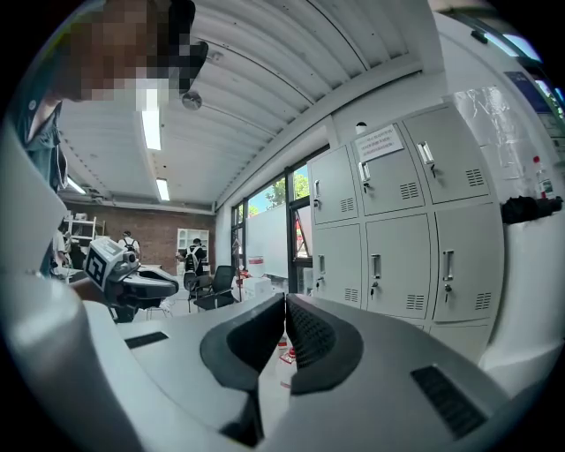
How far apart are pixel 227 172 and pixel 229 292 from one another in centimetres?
255.4

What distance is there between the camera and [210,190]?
3625mm

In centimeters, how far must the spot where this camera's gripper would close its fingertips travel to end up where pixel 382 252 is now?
61.4

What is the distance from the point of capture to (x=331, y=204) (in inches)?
29.04

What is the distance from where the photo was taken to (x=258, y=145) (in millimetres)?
2114

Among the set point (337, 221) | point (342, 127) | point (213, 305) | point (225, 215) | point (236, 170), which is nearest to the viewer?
point (337, 221)

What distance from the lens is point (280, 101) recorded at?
4.371ft

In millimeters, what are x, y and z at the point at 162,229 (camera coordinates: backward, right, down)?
(-3474, -3951, 121)

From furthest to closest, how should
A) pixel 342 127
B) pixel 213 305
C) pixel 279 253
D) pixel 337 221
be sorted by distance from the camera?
pixel 279 253, pixel 213 305, pixel 342 127, pixel 337 221

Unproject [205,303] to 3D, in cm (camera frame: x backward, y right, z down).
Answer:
(-175.3, -124.0, 121.5)

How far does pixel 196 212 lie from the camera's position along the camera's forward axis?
4.19 metres

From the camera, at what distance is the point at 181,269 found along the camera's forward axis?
336.7cm

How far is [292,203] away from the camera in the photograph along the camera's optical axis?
207.4cm

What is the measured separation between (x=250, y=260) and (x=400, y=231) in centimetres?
172.2

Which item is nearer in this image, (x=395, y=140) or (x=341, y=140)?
(x=395, y=140)

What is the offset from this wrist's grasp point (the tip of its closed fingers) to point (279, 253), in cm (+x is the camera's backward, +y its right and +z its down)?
(-218.9, -7.2, 42.9)

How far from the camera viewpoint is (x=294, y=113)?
1.52 meters

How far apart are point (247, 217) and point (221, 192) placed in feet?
4.40

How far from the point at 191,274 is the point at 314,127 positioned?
11.939 ft

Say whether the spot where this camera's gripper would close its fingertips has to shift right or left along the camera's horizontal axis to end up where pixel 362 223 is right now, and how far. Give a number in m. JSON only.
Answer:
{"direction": "right", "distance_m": 0.392}

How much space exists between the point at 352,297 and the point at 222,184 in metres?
3.80

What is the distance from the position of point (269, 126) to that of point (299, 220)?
1.53 metres

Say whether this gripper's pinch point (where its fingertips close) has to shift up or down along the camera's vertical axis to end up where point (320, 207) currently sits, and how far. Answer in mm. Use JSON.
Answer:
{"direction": "up", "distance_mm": 166}

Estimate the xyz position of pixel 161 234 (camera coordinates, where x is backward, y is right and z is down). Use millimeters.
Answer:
(-3439, -3960, 264)

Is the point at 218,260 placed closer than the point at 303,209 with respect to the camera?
No

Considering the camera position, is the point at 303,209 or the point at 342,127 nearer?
the point at 342,127

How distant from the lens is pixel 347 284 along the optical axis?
0.63 m
